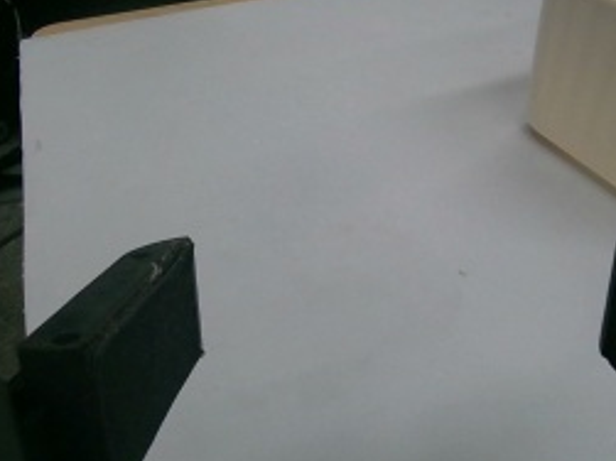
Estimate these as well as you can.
- Which one is closer up, the spot at (x=361, y=42) or the spot at (x=177, y=413)?
- The spot at (x=177, y=413)
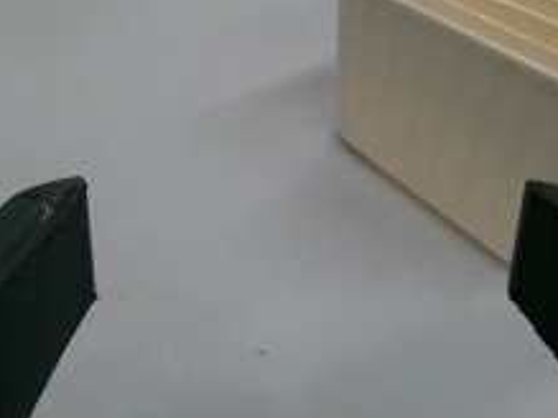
- Which one is closer up, the spot at (x=16, y=238) or the cream ribbed tray near (x=528, y=39)?
- The spot at (x=16, y=238)
